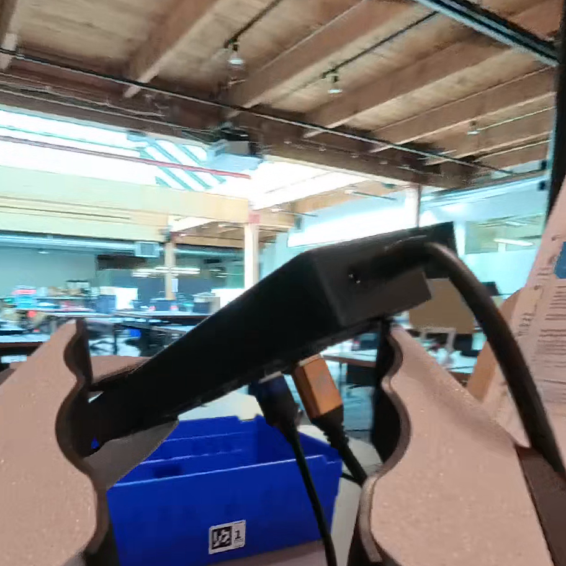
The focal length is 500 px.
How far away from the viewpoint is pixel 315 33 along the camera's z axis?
200.05 inches

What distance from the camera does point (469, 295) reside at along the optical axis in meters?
0.12

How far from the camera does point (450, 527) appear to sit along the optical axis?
7.1 cm

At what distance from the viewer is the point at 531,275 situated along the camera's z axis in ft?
2.05

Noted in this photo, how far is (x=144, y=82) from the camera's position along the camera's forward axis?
5.12 meters

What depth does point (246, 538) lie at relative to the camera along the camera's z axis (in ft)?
1.57

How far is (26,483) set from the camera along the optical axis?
0.234ft
